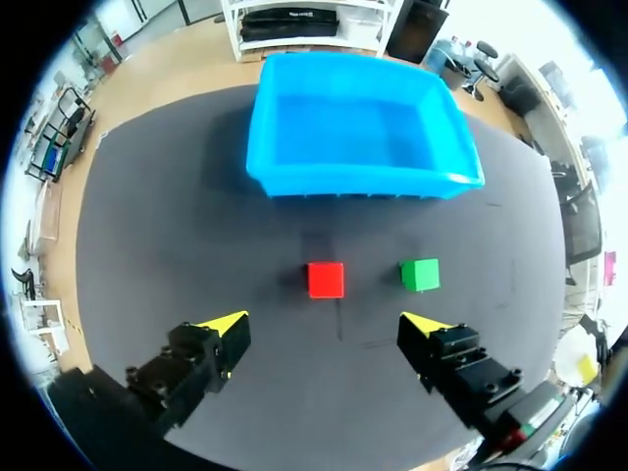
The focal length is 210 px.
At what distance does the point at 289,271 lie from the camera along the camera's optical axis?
20.4cm

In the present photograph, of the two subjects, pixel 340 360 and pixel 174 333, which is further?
pixel 340 360

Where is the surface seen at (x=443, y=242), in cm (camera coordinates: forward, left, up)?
(22.1, -14.5, -0.3)

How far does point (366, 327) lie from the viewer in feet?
0.659

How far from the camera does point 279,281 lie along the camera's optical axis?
0.201 metres

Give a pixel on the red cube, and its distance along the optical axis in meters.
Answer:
(326,279), 0.175 meters

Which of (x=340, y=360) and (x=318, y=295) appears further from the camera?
(x=340, y=360)

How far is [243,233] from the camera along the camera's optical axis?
20.5 cm

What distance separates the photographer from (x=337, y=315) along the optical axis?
20.0cm

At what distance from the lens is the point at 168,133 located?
0.699 feet

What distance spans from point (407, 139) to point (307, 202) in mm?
158

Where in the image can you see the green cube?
(419, 275)

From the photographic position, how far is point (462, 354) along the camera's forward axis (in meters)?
0.052

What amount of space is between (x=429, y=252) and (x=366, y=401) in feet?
0.642

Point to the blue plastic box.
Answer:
(359, 182)

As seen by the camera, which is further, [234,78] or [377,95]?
[234,78]

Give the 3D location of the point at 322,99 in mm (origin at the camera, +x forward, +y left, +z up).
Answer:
(226, 1, 185)

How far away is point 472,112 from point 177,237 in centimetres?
207.9

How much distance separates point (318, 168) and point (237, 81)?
1264mm

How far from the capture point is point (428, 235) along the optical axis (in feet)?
0.724
